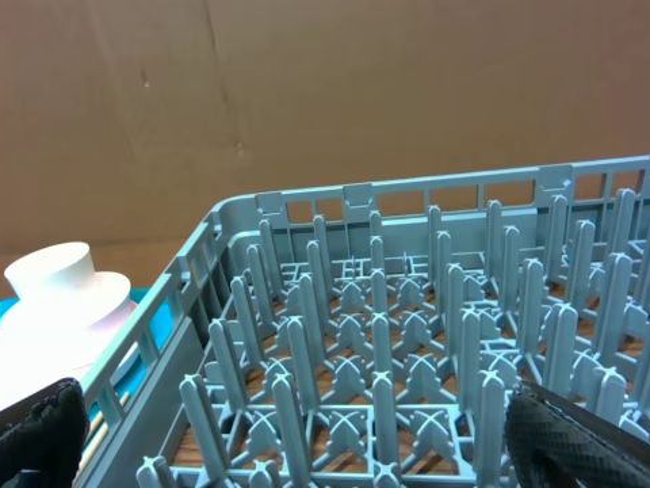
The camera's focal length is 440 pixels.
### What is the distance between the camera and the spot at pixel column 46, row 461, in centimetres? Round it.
around 8 centimetres

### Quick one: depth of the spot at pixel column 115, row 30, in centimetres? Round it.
around 51 centimetres

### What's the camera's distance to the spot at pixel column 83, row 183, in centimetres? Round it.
around 61 centimetres

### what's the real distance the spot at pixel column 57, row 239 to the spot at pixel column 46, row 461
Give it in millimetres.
around 682 millimetres

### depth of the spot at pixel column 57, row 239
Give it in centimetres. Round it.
around 65 centimetres

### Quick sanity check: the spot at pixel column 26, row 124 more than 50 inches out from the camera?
no

